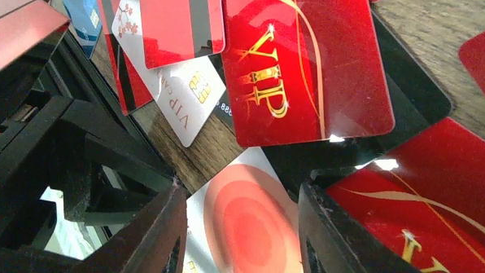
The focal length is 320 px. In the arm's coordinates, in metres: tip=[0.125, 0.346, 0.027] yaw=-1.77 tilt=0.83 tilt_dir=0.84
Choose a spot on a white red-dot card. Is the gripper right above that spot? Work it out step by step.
White red-dot card: pixel (249, 231)
Going straight down, the gripper lands at: (275, 191)
Offset right in the picture ≈ -0.012 m
Offset up in the picture ≈ -0.018 m
Picture right, in the arm's axes = (cos(yaw), sin(yaw)) = (cos(-1.77), sin(-1.77)) = (-0.198, -0.980)
Picture up, in the arm's axes = (-sin(yaw), cos(yaw)) = (0.980, -0.198)
Move = offset right * picture right + offset up * picture up = -0.012 * (-0.198, -0.980) + (-0.018) * (0.980, -0.198) = (-0.015, 0.015) m
New position = tip + move = (0.125, 0.346) + (-0.015, 0.015) = (0.110, 0.361) m
Distance to move = sqrt((-0.015)^2 + 0.015^2) = 0.021 m
Lined up (within 0.02 m)? 0.021 >= 0.02, so no
